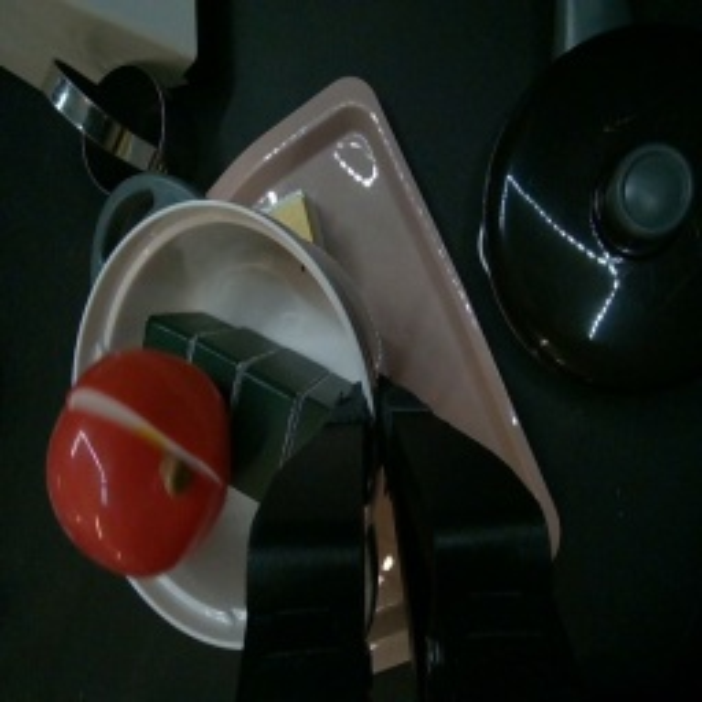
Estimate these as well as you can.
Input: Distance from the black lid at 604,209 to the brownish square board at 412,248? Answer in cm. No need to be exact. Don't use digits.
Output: Nine centimetres
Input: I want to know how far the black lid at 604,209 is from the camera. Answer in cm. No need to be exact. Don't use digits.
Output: Eighteen centimetres
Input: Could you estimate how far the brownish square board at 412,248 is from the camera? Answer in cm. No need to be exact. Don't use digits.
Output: Twenty-four centimetres
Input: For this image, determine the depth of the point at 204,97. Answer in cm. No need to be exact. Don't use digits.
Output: Twenty-eight centimetres
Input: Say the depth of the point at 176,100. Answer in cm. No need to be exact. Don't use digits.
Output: Twenty-eight centimetres
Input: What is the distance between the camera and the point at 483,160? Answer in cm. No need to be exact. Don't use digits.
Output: Twenty-three centimetres
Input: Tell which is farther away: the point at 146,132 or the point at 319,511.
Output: The point at 146,132
